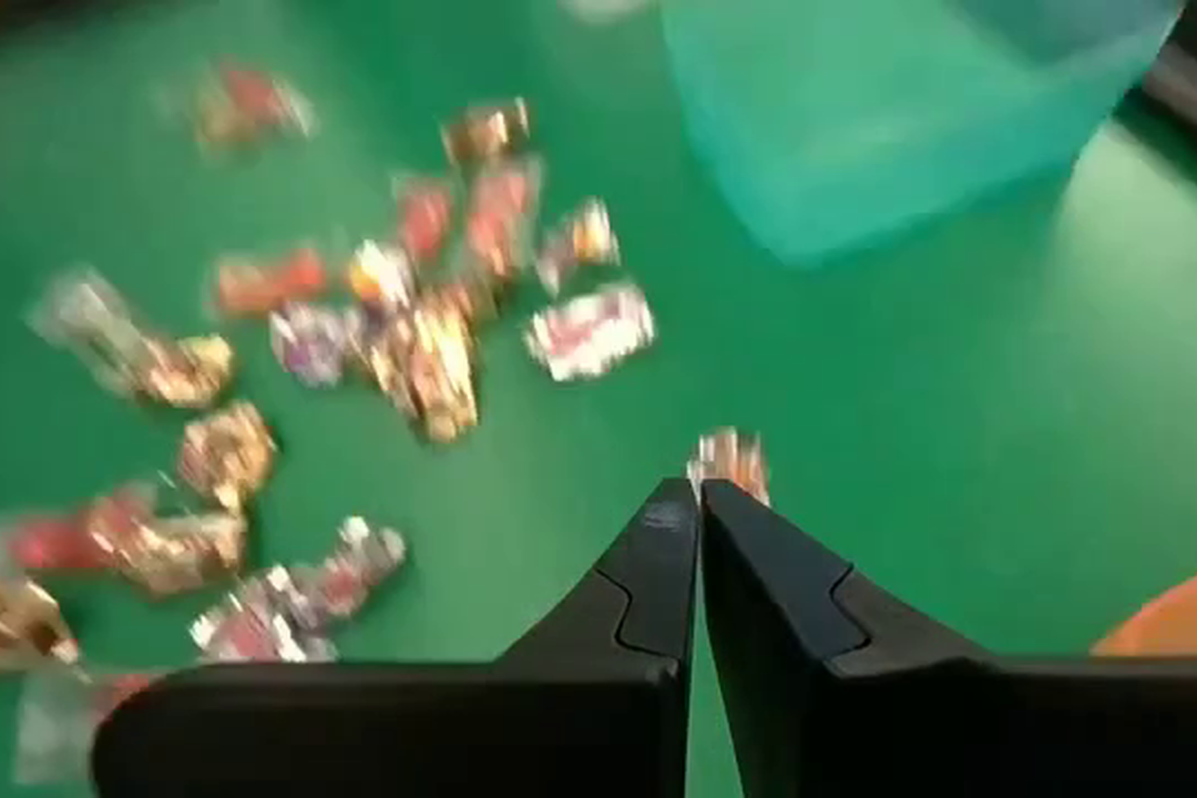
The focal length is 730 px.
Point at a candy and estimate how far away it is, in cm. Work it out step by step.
Pixel: (592, 331)
Endpoints: (535, 356), (651, 313)
Size in pixels = sqrt((651 - 535)^2 + (356 - 313)^2) = 124 px
Physical size: about 5.2 cm
Distance = focal length * physical size / size in pixels = 730 * 5.2 / 124 = 30.6 cm
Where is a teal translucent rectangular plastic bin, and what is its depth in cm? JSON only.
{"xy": [878, 107], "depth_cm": 36.3}
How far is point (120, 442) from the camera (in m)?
0.303
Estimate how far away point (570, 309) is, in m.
0.310
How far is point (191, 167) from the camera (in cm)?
39.4
